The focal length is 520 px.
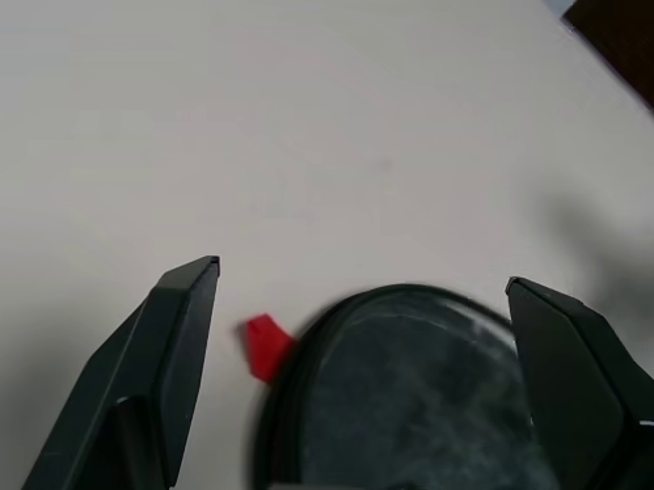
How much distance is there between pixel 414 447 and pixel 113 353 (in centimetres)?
17.6

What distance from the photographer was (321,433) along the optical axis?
213 mm

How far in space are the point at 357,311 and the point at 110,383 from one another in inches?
7.21

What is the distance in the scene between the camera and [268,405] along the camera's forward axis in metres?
0.22

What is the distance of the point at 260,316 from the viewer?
0.24m

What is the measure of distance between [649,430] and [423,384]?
6.91 inches

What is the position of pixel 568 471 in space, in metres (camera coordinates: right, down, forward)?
(0.044, 0.042, 0.094)

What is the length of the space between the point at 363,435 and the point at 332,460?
19 mm

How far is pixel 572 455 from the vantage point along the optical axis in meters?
0.09

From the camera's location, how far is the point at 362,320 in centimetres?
25.6

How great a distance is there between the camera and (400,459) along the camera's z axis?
0.22 meters

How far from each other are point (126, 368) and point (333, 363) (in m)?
0.16

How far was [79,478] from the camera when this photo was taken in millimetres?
64

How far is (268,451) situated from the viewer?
20.6cm

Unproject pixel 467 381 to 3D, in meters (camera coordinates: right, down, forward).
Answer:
(0.070, 0.069, 0.258)

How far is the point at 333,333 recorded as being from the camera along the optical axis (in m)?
0.24

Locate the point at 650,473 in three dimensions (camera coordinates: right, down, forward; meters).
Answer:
(0.050, 0.035, 0.079)

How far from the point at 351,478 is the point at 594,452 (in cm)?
13.9
